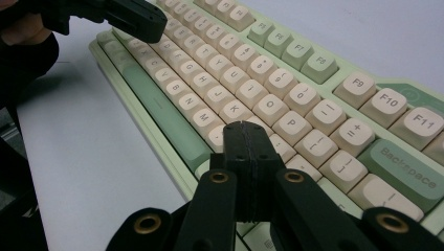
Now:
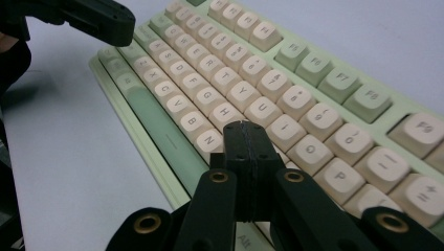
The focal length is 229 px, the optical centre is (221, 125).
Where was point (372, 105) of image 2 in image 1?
[320, 68]
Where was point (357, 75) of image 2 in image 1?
[311, 46]
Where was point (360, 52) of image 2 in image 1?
[326, 33]
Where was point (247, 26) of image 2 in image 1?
[225, 10]
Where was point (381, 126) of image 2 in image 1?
[329, 85]
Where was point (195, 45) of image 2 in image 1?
[181, 27]
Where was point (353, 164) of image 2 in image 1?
[303, 115]
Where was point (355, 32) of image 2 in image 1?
[323, 17]
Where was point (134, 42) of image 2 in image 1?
hidden
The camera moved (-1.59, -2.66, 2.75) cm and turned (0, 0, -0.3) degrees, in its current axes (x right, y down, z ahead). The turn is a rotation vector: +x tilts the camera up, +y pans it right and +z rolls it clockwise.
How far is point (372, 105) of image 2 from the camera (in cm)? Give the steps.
Same point in image 1: (320, 68)
Lens distortion: small
With the camera's turn undone = (320, 68) rotated by (0, 0, 0.3) degrees = (320, 69)
Disparity in x = 320 − 372 = -52 px
Pixels from centre = 320 − 221 = 99 px
Depth = (focal length × move right − pixels from centre × move ahead) ÷ disparity = (229 × (-1.59) − 99 × 2.75) ÷ (-52) = (-364.11 − 272.25) ÷ (-52) = -636.36 ÷ (-52) = 12.2 cm
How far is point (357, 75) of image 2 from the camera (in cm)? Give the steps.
Same point in image 1: (311, 46)
Lens distortion: small
With the camera's turn undone = (311, 46) rotated by (0, 0, 0.3) degrees = (311, 46)
Disparity in x = 311 − 357 = -46 px
Pixels from centre = 311 − 221 = 90 px
Depth = (focal length × move right − pixels from centre × move ahead) ÷ disparity = (229 × (-1.59) − 90 × 2.75) ÷ (-46) = (-364.11 − 247.5) ÷ (-46) = -611.61 ÷ (-46) = 13.3 cm
